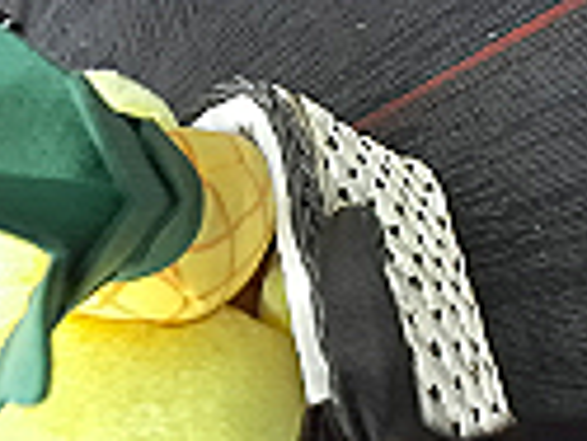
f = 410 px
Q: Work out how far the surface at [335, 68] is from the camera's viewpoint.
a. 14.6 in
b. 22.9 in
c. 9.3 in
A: a
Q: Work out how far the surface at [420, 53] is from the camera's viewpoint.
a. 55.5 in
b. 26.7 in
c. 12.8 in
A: c
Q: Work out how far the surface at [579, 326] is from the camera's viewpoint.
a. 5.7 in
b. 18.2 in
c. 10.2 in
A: c
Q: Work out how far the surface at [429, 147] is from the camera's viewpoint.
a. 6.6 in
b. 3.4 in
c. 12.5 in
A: c
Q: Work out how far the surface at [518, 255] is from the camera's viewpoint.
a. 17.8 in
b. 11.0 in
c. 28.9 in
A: b
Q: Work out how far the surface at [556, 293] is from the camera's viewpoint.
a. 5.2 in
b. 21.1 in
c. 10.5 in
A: c
